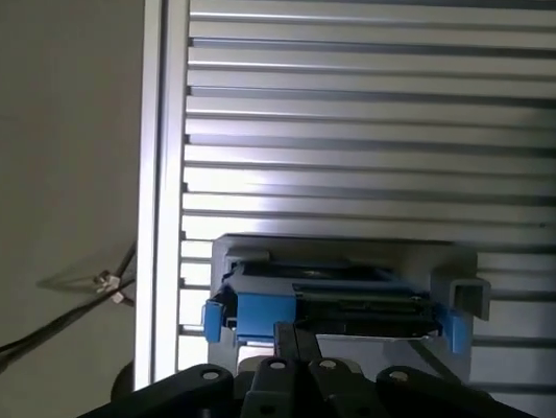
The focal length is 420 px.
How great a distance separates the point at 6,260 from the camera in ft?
3.854

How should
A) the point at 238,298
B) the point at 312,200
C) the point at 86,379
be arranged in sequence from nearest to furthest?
the point at 238,298 < the point at 312,200 < the point at 86,379

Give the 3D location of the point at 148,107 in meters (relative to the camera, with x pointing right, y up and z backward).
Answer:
(-0.108, 0.085, -0.340)

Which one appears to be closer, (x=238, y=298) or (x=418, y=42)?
(x=238, y=298)

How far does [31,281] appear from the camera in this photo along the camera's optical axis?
1169mm

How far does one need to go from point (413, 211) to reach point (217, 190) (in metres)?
0.165

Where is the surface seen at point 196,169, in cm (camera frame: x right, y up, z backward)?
(-6.8, 3.3, -34.5)

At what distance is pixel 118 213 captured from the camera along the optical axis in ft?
3.808

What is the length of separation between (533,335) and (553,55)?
237 millimetres

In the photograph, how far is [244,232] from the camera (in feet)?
1.125

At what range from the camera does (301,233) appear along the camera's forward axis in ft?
1.131

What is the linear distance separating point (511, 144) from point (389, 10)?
152 mm

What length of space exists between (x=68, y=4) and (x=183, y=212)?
1153 mm

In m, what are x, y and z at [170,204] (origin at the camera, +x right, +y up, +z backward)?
(-0.089, 0.004, -0.340)

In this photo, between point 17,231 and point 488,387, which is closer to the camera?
point 488,387

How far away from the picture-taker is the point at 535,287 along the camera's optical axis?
0.355 meters

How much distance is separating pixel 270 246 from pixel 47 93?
113.5cm

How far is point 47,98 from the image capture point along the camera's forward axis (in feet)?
3.871

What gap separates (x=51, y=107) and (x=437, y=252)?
1196 millimetres

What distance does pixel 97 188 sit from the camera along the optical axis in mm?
1163

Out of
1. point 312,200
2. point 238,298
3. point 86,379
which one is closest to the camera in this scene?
point 238,298

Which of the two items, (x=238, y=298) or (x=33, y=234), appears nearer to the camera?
(x=238, y=298)

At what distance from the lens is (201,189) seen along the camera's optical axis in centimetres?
34.5
